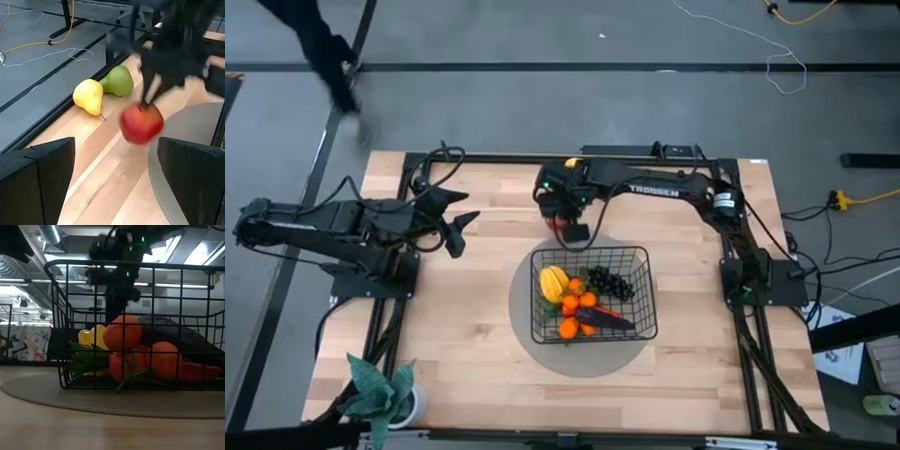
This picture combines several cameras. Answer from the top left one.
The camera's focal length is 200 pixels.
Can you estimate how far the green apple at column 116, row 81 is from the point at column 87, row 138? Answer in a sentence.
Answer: The vector from the point at column 87, row 138 to the green apple at column 116, row 81 has a length of 7.0 inches.
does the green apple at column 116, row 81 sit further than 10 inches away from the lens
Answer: yes
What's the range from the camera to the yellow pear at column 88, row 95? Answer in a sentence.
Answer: The photo places the yellow pear at column 88, row 95 at a depth of 19.8 inches.
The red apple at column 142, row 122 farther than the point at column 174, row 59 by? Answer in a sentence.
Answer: The difference in camera distance, the red apple at column 142, row 122 minus the point at column 174, row 59, is 2.9 inches.
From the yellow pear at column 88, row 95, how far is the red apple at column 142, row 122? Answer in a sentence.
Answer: The yellow pear at column 88, row 95 and the red apple at column 142, row 122 sit about 8.2 inches from each other.
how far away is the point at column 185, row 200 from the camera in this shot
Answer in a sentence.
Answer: The distance from the camera to the point at column 185, row 200 comes out to 3.3 inches.
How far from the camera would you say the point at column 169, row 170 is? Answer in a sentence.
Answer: The range from the camera to the point at column 169, row 170 is 3.7 inches.
